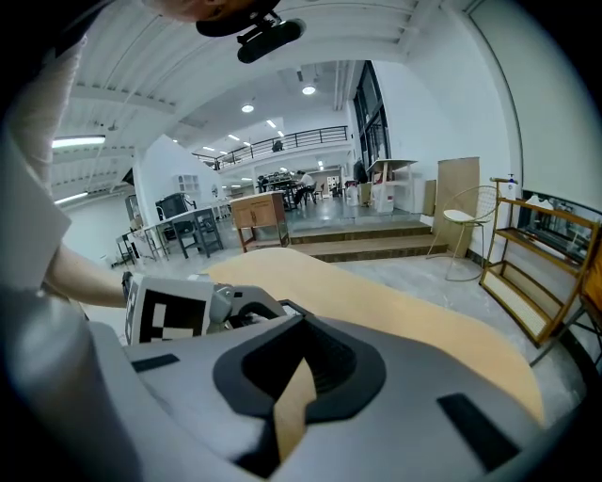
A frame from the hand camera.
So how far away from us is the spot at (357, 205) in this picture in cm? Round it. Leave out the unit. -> 297
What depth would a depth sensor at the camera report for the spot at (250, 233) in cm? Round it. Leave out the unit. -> 220
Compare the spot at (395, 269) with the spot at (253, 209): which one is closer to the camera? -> spot at (395, 269)
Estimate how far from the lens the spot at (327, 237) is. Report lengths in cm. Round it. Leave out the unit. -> 167
